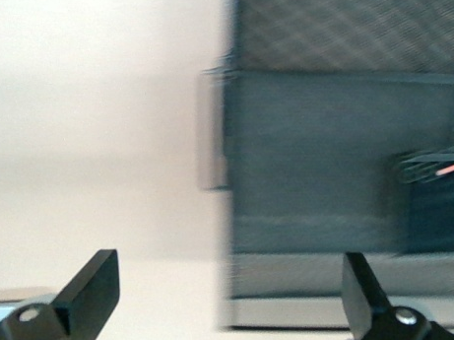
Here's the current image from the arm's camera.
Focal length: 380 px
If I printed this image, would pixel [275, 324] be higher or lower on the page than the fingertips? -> lower
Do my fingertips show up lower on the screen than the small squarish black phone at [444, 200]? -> yes
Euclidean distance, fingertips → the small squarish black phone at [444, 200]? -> 34.0 cm
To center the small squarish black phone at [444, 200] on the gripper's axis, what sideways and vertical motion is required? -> right 22.0 cm / down 5.7 cm
